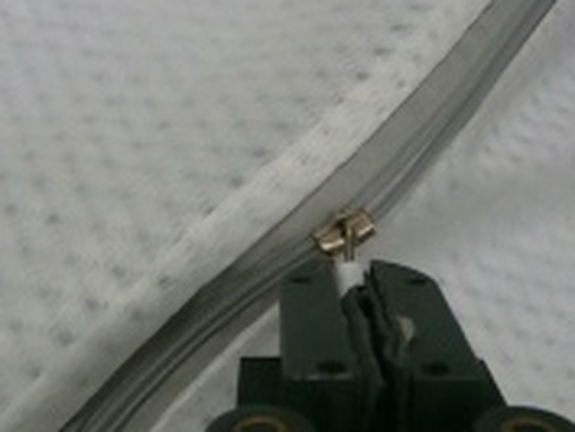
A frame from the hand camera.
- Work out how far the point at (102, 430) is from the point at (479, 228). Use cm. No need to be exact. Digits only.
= 9
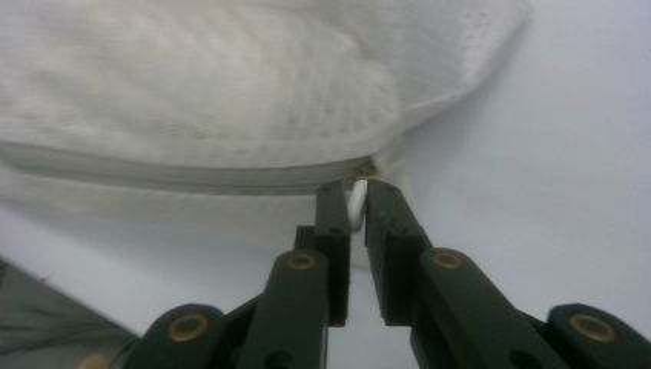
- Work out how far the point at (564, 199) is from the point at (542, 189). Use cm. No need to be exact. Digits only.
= 1
